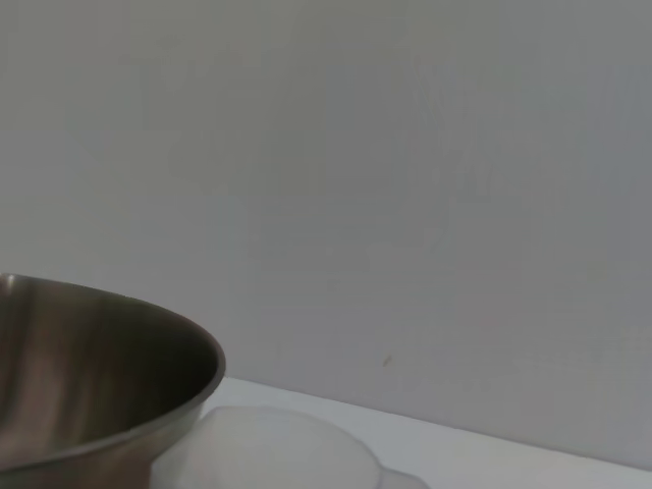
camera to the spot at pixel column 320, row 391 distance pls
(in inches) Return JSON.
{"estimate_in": 18.7}
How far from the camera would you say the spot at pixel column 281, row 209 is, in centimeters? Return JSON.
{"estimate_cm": 45.1}
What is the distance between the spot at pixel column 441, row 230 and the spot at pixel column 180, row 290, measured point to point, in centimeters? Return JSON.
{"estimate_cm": 20.7}
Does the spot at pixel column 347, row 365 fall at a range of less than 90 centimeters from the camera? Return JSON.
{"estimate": true}
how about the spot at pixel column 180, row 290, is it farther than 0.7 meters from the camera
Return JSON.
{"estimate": false}
